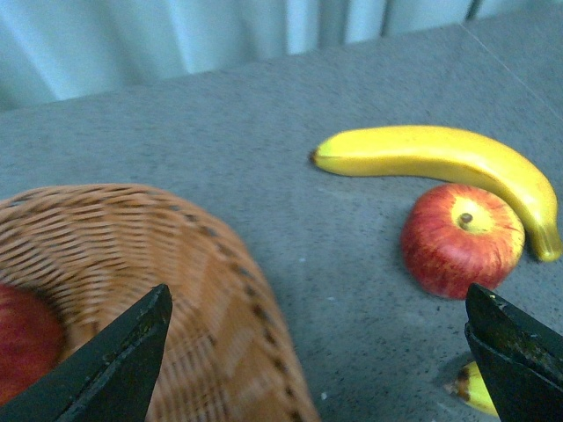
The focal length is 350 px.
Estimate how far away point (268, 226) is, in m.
0.279
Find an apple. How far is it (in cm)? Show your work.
Pixel: (463, 238)
Opposite edges: (434, 295), (486, 191)
Size in the image = sqrt((486 - 434)^2 + (295 - 191)^2) = 116 px
Physical size ≈ 7.2 cm
Distance from the camera = focal length * physical size / size in the image = 350 * 7.2 / 116 = 21.7 cm
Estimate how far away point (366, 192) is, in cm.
29.3
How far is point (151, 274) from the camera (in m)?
0.244
